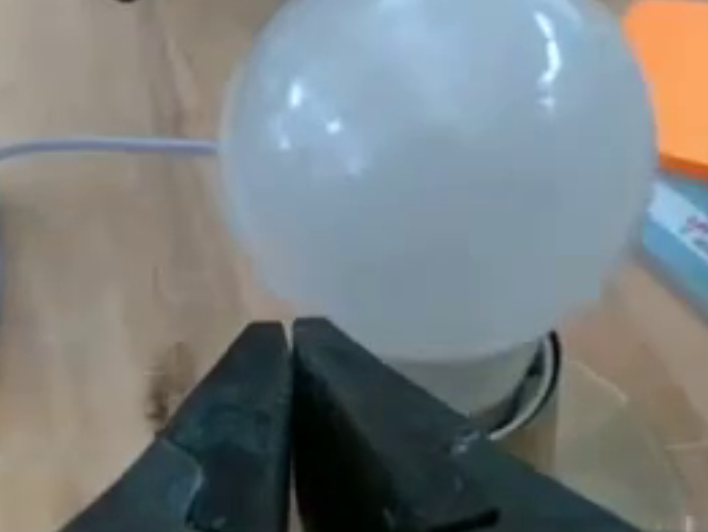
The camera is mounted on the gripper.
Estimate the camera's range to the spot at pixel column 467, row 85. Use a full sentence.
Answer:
The spot at pixel column 467, row 85 sits 114 millimeters from the camera.
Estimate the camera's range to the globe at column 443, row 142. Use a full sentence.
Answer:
The globe at column 443, row 142 sits 113 millimeters from the camera.
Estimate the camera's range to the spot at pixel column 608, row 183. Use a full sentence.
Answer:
The spot at pixel column 608, row 183 sits 121 millimeters from the camera.
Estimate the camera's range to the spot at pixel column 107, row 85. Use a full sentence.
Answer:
The spot at pixel column 107, row 85 sits 358 millimeters from the camera.
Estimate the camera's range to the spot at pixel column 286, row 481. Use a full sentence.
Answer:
The spot at pixel column 286, row 481 sits 76 millimeters from the camera.
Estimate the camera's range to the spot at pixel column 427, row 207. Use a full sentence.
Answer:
The spot at pixel column 427, row 207 sits 115 millimeters from the camera.
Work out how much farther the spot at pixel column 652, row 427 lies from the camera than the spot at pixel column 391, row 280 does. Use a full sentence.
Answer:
From the camera, the spot at pixel column 652, row 427 is more distant than the spot at pixel column 391, row 280 by 117 millimeters.
